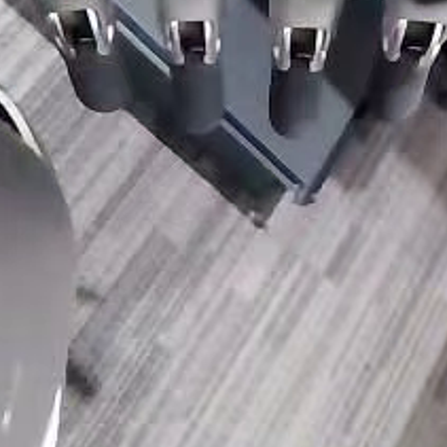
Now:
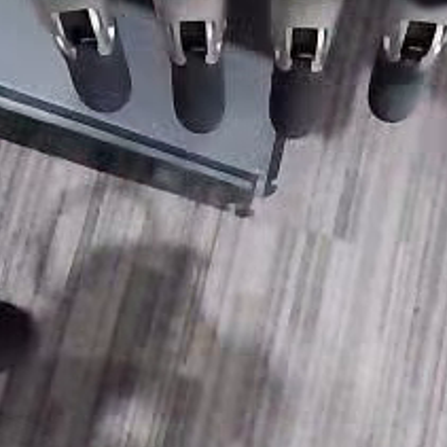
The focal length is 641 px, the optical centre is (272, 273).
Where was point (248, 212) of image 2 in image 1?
[264, 225]
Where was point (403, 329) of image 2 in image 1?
[353, 378]
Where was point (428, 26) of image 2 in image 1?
on the gripper
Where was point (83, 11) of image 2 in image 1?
on the gripper
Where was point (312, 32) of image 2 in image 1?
on the gripper
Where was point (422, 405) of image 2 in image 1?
out of view
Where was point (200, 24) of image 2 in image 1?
on the gripper
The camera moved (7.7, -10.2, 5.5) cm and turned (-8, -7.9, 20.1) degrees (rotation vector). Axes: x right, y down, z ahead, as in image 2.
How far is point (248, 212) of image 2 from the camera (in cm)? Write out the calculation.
In image 1: (264, 225)
Lens distortion: small
With the camera's turn undone = (264, 225) rotated by (8, 7.9, -20.1) degrees = (319, 125)
Parallax in y = 125 - 212 = -87 px
Pixels from centre = 125 - 273 = -148 px
Depth = (focal length * move down - pixels from centre * move ahead) / parallax = (641 * (-10.2) - (-148) * 5.5) / (-87) = (-6538.2 - (-814)) / (-87) = -5724.2 / (-87) = 65.8 cm
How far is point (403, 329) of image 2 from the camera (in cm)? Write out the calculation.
In image 1: (353, 378)
Lens distortion: small
With the camera's turn undone = (353, 378) rotated by (8, 7.9, -20.1) degrees = (459, 241)
Parallax in y = 241 - 329 = -88 px
Pixels from centre = 241 - 273 = -32 px
Depth = (focal length * move down - pixels from centre * move ahead) / parallax = (641 * (-10.2) - (-32) * 5.5) / (-88) = (-6538.2 - (-176)) / (-88) = -6362.2 / (-88) = 72.3 cm
